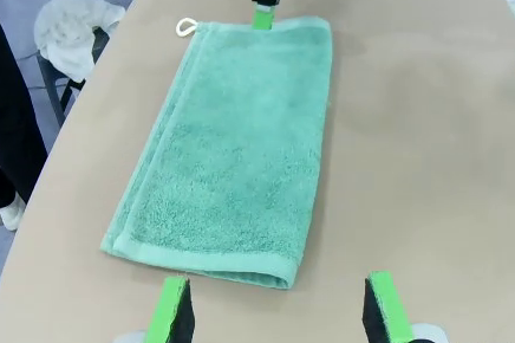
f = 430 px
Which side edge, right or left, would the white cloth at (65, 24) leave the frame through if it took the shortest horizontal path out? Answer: left
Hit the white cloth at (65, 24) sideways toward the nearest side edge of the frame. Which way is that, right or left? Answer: left
